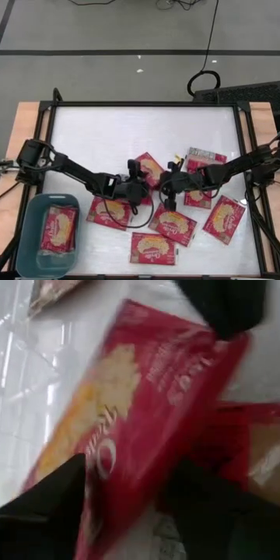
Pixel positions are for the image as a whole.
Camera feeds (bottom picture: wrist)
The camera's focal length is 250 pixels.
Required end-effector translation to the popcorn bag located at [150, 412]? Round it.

0.01 m right, 0.03 m up, 0.02 m back

